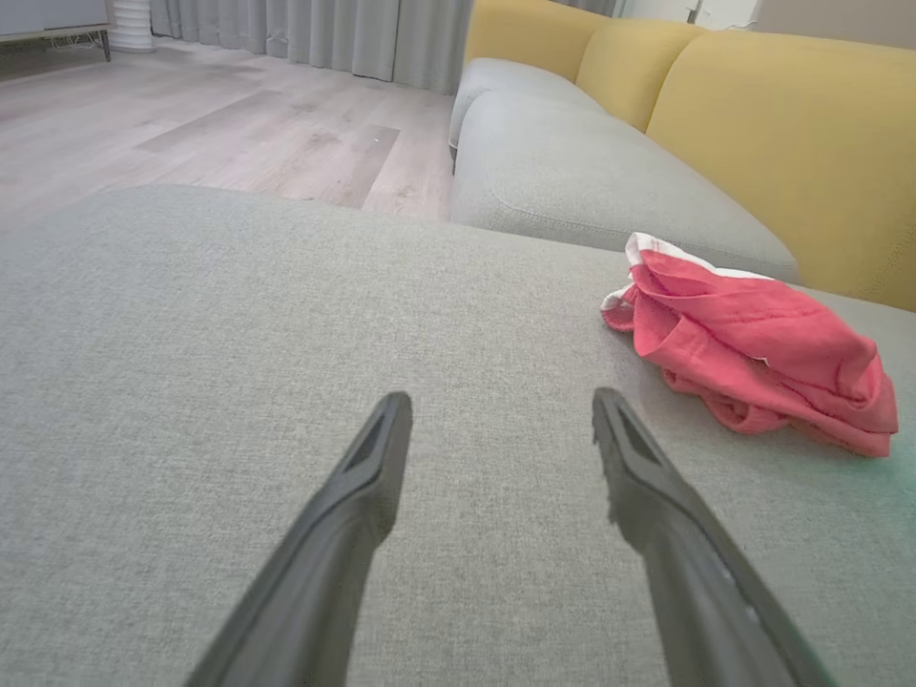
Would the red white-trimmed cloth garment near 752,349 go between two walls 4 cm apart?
No.
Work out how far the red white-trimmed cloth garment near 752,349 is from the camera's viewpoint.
25.2 cm.
